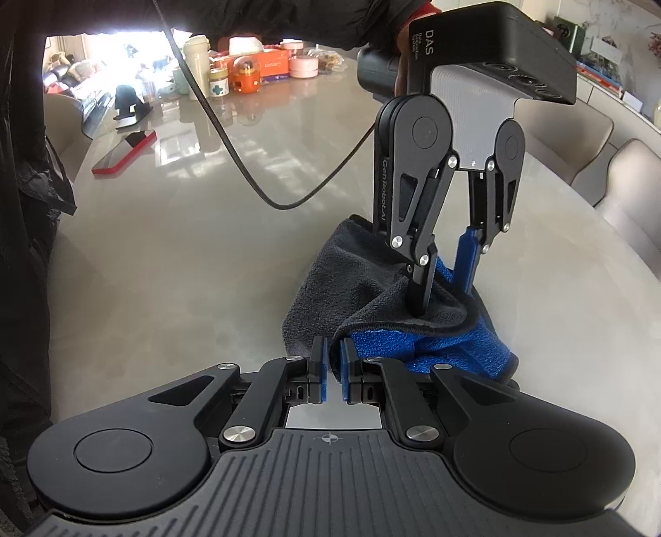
red phone in frame:
True.
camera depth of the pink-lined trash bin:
Pink-lined trash bin not visible.
true distance the pale marble table at (186, 248) to point (540, 217):
51cm.
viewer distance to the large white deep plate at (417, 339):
Not found.
point-to-point distance point (359, 156)–point (146, 295):
37cm.
closest between point (402, 418) and the towel at (330, 272):
Point (402, 418).
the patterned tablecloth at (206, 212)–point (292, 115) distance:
Not in this picture.
point (260, 485) depth estimate:
4cm.
